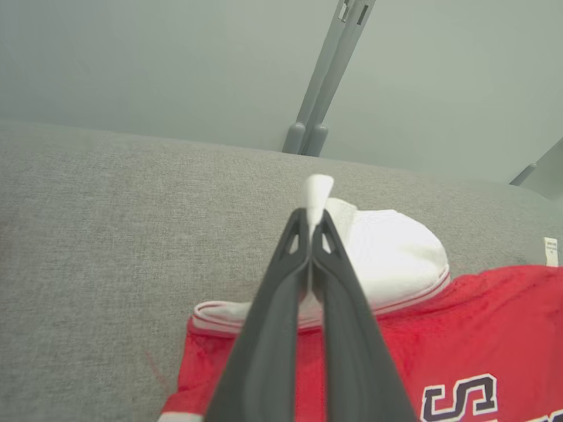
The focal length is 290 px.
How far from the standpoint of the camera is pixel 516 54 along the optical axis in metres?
0.584

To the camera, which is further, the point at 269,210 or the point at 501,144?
the point at 501,144

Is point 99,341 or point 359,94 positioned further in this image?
point 359,94

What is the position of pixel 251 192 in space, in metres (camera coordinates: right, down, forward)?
(-0.026, -0.017, 0.257)

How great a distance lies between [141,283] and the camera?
0.573 ft

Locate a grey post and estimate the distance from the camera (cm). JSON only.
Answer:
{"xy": [331, 64], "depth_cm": 52.7}

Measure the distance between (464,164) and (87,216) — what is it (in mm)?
958

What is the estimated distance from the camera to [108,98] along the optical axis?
48.8 centimetres

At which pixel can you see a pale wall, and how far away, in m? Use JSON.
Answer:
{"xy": [101, 53], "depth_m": 0.437}

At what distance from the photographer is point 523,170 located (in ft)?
3.095

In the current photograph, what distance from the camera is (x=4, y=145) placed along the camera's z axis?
22.4cm

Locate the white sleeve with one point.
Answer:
(394,251)

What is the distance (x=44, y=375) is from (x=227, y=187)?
16.5cm

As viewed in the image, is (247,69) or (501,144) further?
(501,144)

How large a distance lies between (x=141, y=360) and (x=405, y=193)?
30.4 cm

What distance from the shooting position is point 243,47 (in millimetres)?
479

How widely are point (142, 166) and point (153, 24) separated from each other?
1.026 ft

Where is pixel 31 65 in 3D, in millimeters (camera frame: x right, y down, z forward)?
(-371, -216, 424)

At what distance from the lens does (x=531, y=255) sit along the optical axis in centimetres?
32.3

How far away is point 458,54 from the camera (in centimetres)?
55.9
